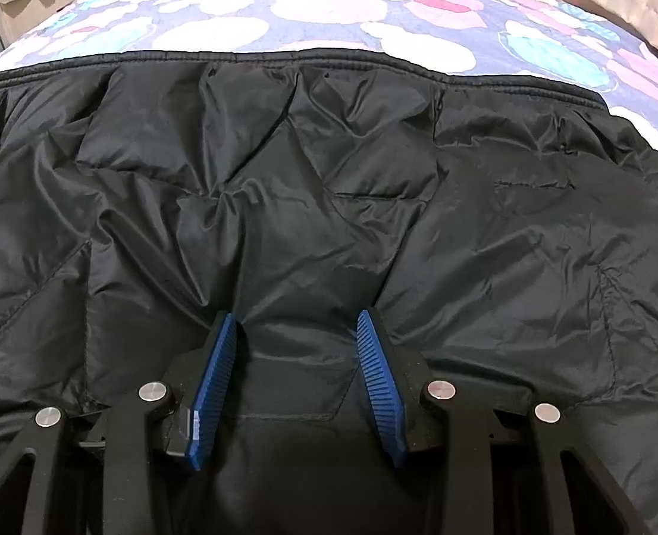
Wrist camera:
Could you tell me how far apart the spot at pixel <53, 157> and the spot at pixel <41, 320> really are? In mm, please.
88 mm
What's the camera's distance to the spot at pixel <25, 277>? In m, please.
0.115 m
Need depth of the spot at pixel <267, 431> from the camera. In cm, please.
10.1 cm
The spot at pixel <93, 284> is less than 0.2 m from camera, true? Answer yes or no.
Yes
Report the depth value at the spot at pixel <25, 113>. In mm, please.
145 mm
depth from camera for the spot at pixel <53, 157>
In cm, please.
13.9 cm
